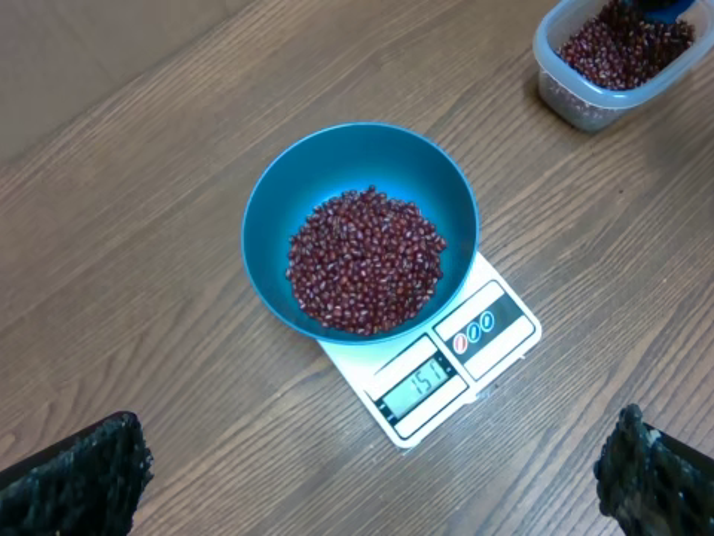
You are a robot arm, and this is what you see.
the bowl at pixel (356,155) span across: 167 mm
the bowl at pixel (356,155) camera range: 390 mm
